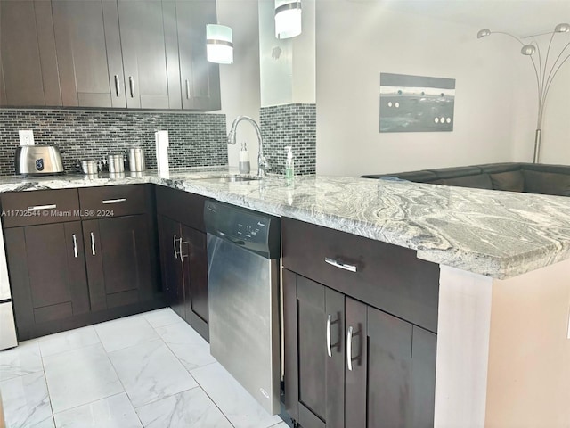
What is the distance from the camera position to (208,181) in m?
2.25

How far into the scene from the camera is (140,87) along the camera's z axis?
2.91m

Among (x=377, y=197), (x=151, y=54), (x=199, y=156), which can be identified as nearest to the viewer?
(x=377, y=197)

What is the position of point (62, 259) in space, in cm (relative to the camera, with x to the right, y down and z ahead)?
(-129, 27, 248)

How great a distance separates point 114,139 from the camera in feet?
10.1

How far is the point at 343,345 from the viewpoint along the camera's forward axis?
128 centimetres

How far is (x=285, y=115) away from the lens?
2.67 m

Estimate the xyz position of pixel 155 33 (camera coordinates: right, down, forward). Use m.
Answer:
(-0.88, -1.23, 2.92)

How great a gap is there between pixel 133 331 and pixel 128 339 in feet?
0.34

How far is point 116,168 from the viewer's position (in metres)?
2.97

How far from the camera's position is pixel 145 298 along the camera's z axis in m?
2.77

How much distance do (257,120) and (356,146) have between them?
39.1 inches

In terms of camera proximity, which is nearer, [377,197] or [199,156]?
[377,197]

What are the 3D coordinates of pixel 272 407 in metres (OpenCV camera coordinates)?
(-0.05, 0.73, 1.63)

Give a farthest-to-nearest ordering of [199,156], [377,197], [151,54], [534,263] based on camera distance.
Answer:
[199,156] → [151,54] → [377,197] → [534,263]

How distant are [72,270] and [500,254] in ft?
7.84

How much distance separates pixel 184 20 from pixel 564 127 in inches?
175

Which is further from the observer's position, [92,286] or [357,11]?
[357,11]

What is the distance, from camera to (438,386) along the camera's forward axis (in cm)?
97

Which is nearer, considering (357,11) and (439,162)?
(357,11)

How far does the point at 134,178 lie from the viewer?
2602 mm

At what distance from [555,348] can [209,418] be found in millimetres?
1288

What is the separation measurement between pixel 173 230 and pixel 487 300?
1.97 m
